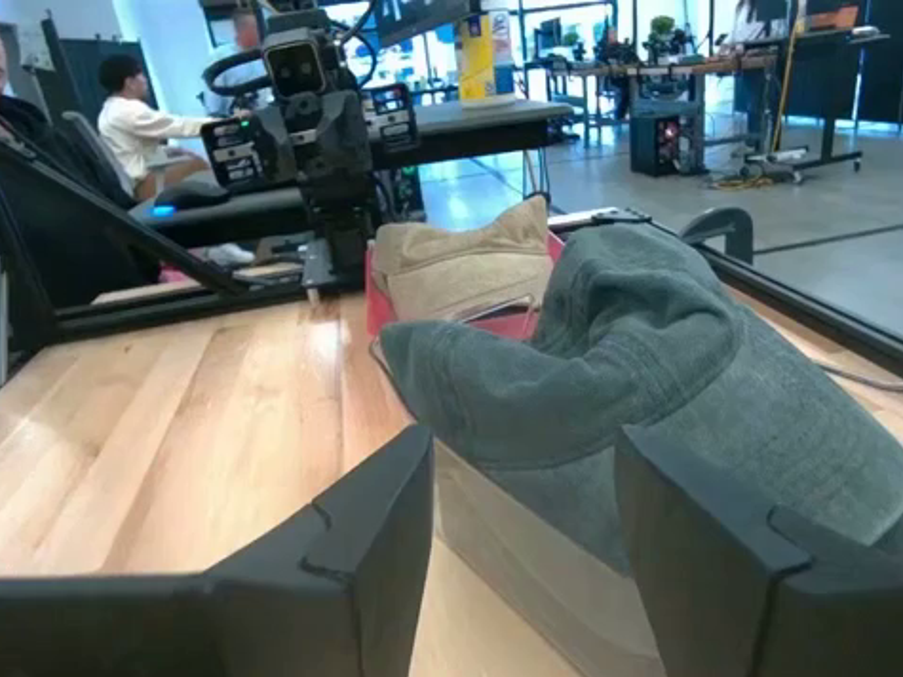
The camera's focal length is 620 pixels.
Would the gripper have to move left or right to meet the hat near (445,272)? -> I'd say left.
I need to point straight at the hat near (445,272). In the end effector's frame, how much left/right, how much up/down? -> The gripper should go 0.034 m to the left and 0.063 m down.
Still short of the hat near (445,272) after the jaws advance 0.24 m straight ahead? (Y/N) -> Y.
